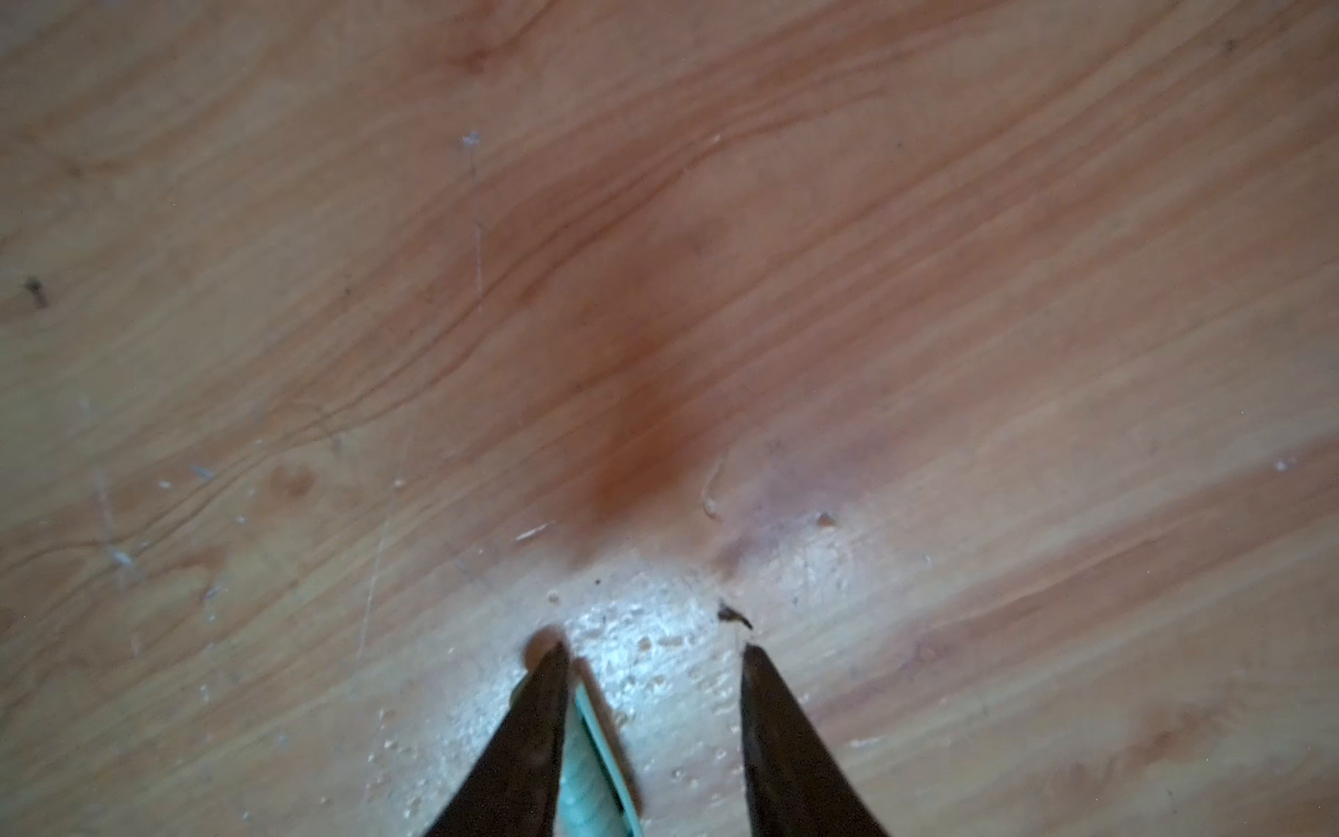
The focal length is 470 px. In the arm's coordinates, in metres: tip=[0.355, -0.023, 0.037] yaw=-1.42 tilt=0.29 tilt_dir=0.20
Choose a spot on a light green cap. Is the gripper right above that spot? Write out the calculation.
Light green cap: at (593, 768)
Going straight down, the gripper lands at: (650, 604)
Error right in the picture ≈ -0.015 m
Error up in the picture ≈ -0.043 m
Picture right, in the arm's axes = (cos(yaw), sin(yaw)) = (cos(-1.42), sin(-1.42)) = (0.150, -0.989)
Picture up, in the arm's axes = (-sin(yaw), cos(yaw)) = (0.989, 0.150)
Move = error right * picture right + error up * picture up = -0.015 * (0.150, -0.989) + (-0.043) * (0.989, 0.150) = (-0.045, 0.008) m
Target = tip + move = (0.355, -0.023) + (-0.045, 0.008) = (0.310, -0.015) m
Length of the move = sqrt((-0.045)^2 + 0.008^2) = 0.046 m
Lined up (within 0.02 m)? 0.046 >= 0.02, so no
